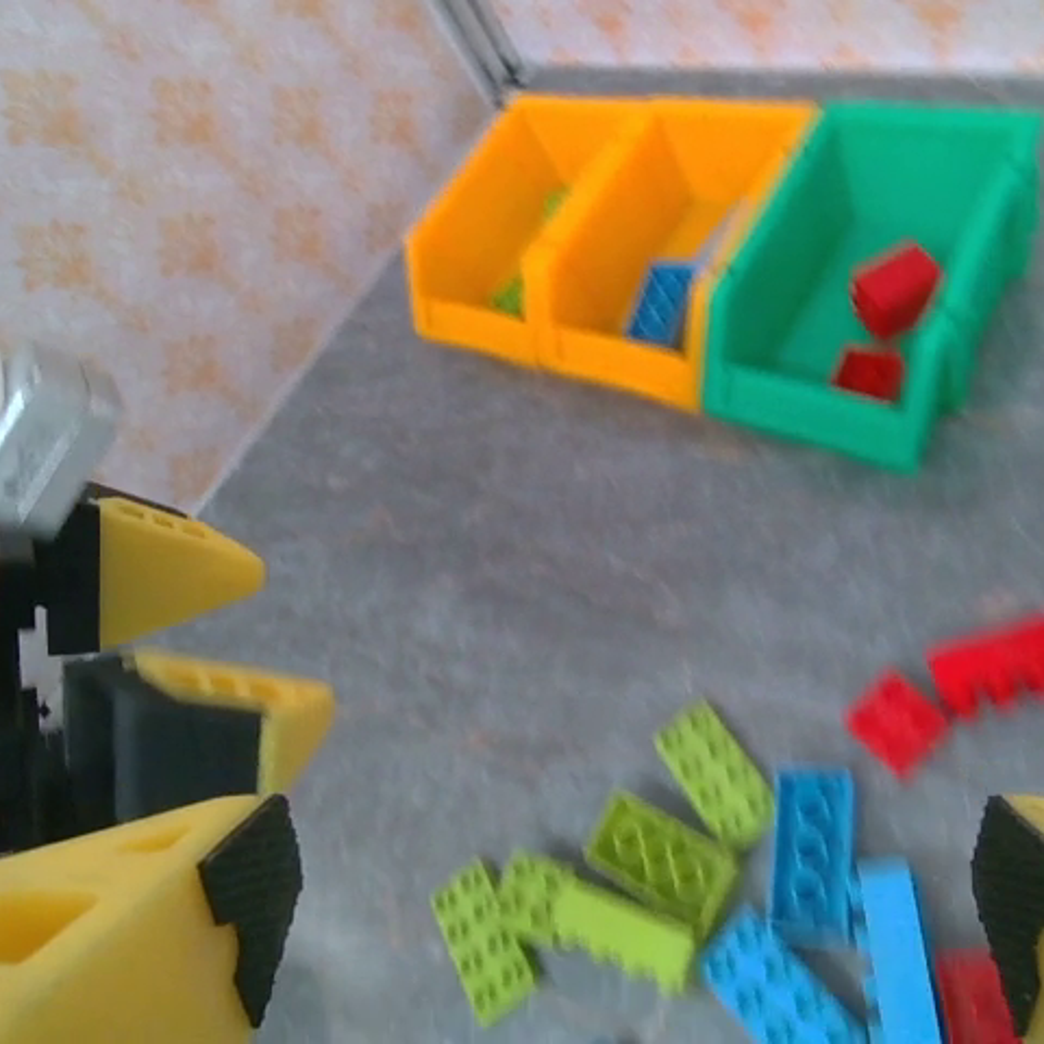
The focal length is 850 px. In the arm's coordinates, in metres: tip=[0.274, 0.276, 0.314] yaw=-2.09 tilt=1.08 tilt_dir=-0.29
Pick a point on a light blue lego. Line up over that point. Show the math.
Light blue lego: at (812, 849)
Where the gripper would land: (928, 988)
Gap right in the picture ~ -0.037 m
Gap up in the picture ~ 0.051 m
Picture right, in the arm's axes = (cos(yaw), sin(yaw)) = (cos(-2.09), sin(-2.09)) = (-0.496, -0.868)
Picture up, in the arm's axes = (-sin(yaw), cos(yaw)) = (0.868, -0.496)
Move = gap right * picture right + gap up * picture up = -0.037 * (-0.496, -0.868) + 0.051 * (0.868, -0.496) = (0.063, 0.007) m
Goal = tip + move = (0.274, 0.276) + (0.063, 0.007) = (0.337, 0.283) m
Length of the move = sqrt(0.063**2 + 0.007**2) = 0.063 m
Lined up before the move (within 0.02 m)? 0.063 >= 0.02, so no
